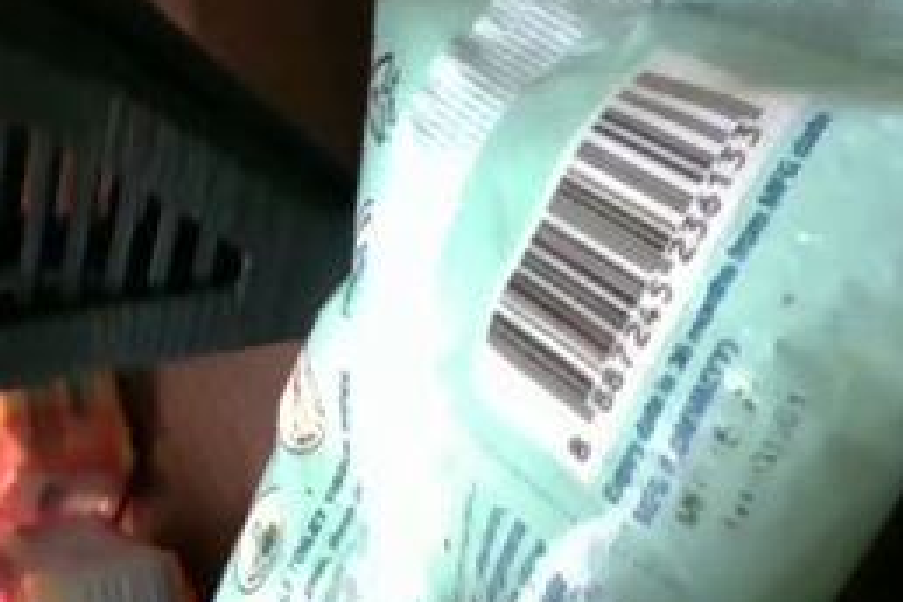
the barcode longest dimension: 1.1 inches
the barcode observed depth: 3.3 inches
